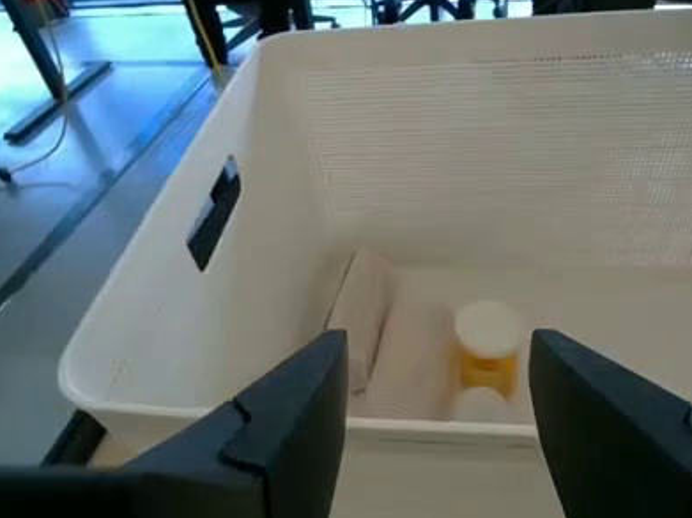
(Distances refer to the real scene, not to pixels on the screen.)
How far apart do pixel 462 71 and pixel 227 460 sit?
0.334 meters

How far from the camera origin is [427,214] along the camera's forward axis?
16.91 inches

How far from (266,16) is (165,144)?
0.680 meters

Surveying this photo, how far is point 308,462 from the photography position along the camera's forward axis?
80mm

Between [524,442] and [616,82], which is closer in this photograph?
[524,442]

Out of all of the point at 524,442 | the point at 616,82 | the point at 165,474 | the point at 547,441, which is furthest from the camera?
the point at 616,82

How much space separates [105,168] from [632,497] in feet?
8.103

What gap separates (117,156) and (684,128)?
7.652 ft

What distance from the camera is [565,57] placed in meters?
0.333

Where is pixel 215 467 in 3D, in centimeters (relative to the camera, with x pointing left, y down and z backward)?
(1.4, 2.2, -6.1)

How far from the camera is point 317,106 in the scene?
39.4cm

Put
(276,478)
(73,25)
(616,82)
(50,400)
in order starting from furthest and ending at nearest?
(73,25) > (50,400) > (616,82) > (276,478)

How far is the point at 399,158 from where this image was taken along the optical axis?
40.4 centimetres

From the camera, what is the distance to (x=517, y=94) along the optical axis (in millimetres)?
354

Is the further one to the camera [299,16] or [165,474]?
[299,16]

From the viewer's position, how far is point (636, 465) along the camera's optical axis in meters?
0.063

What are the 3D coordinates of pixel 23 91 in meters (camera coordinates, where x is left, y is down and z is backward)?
(1.610, -0.842, -2.910)

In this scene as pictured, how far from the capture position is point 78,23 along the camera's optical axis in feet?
10.993

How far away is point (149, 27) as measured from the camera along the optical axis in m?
3.171

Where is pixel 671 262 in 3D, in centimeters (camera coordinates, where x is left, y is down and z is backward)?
(-23.9, 0.3, -40.8)

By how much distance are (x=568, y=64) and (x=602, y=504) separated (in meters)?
0.318

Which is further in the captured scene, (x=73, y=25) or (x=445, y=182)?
(x=73, y=25)

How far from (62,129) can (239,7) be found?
3.491 ft
